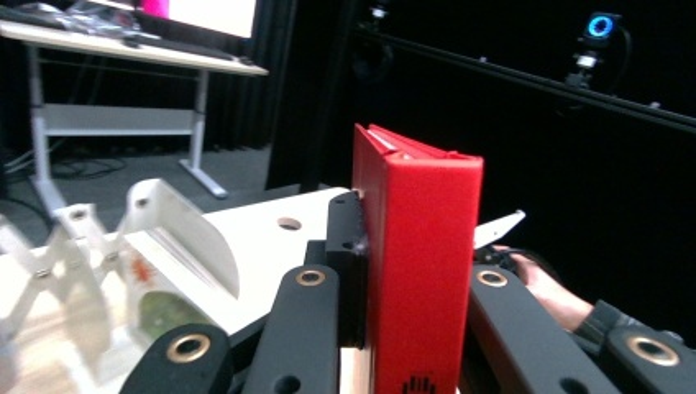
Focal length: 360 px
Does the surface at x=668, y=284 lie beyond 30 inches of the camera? yep
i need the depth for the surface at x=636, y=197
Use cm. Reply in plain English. The depth of the surface at x=636, y=197 is 113.4 centimetres.
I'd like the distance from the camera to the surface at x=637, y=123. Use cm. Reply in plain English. Seen from the camera, the surface at x=637, y=123 lies at a depth of 111.5 centimetres.
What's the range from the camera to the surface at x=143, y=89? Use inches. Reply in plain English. The depth of the surface at x=143, y=89 is 83.0 inches.
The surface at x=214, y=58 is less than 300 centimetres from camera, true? yep
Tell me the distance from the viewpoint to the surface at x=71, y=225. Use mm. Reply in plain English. The surface at x=71, y=225 appears at a camera distance of 268 millimetres.
